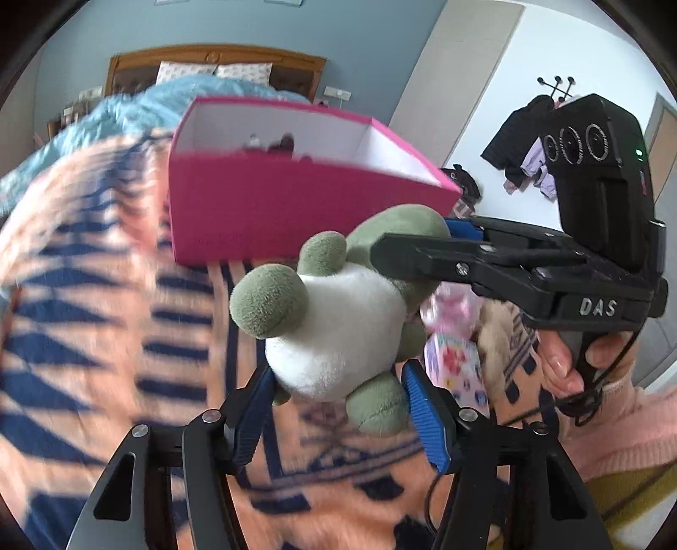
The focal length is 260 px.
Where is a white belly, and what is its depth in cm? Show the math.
Pixel: (346, 340)
Opposite edges: (305, 397), (371, 271)
Size in pixels = sqrt((371 - 305)^2 + (397 - 271)^2) = 142 px
Actual size: about 5.9 cm
Depth = focal length * actual size / size in pixels = 260 * 5.9 / 142 = 10.8 cm
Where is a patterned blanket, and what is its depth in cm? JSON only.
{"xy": [118, 339], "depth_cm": 13.7}
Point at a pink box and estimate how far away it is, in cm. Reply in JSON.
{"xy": [236, 205], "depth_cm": 17.6}
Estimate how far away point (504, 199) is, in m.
1.374
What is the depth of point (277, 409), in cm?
15.5
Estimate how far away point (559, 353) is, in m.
0.103
